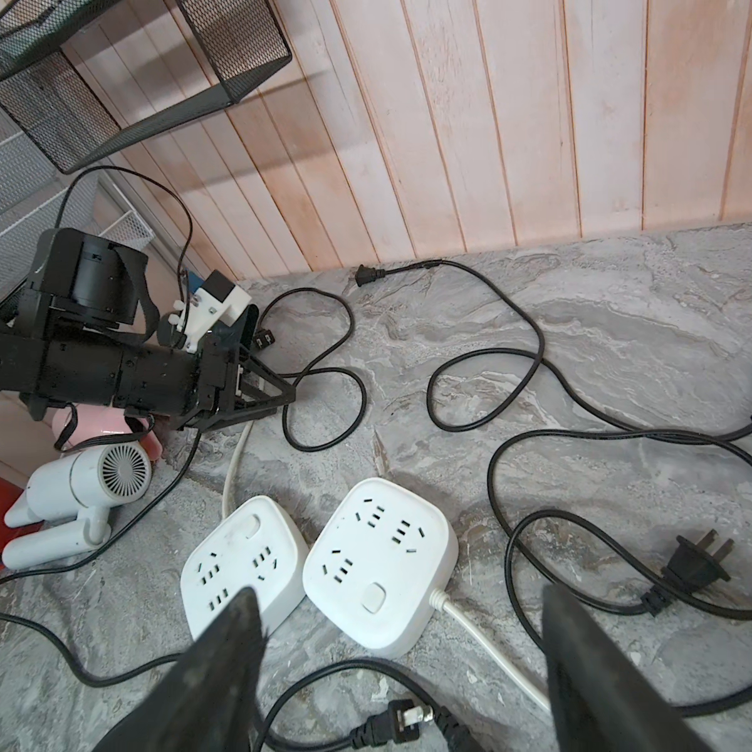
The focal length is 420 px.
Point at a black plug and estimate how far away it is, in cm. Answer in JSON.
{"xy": [393, 724], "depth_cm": 24.7}
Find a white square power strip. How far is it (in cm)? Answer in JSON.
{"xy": [385, 552], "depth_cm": 30.4}
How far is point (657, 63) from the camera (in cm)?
37.9
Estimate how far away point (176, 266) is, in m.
0.82
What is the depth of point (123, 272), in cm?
34.3
